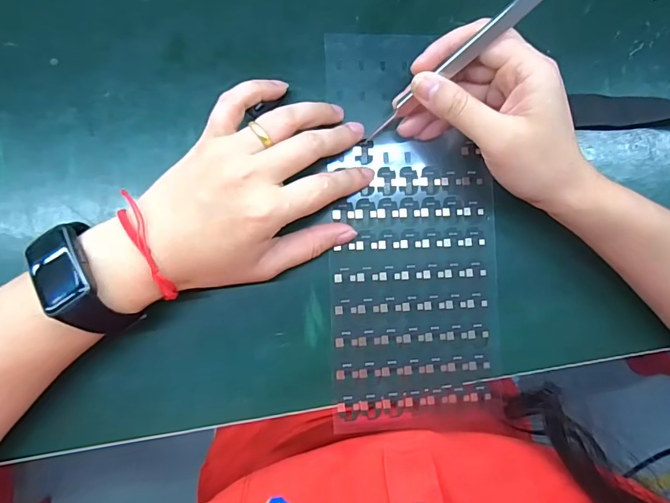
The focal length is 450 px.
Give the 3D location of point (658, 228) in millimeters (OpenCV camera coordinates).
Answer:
(191, -13, 244)

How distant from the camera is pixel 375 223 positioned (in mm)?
295

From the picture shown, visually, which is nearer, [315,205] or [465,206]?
[315,205]

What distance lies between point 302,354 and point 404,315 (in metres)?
0.071

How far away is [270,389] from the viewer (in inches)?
11.92

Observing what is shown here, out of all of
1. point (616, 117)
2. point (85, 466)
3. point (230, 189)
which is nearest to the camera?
point (230, 189)

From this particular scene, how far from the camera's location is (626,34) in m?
0.293

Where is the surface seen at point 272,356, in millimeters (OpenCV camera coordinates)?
(-38, 66, 299)

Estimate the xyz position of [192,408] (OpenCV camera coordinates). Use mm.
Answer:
(-88, 98, 303)

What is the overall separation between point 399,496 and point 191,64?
28.0 cm

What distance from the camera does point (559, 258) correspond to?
0.293m

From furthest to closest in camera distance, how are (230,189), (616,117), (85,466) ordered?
(85,466) > (616,117) > (230,189)

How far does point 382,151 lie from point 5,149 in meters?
0.232

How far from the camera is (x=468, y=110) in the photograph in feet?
0.765

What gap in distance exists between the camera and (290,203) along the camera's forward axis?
243 mm

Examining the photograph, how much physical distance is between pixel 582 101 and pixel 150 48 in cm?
29.1

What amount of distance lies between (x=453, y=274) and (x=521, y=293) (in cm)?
5.0

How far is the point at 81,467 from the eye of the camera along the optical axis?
109.9cm

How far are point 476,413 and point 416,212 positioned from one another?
0.139 m

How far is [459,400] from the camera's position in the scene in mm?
299

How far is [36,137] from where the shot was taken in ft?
0.953

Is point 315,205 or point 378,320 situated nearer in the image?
point 315,205

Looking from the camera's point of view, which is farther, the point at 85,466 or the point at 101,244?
the point at 85,466
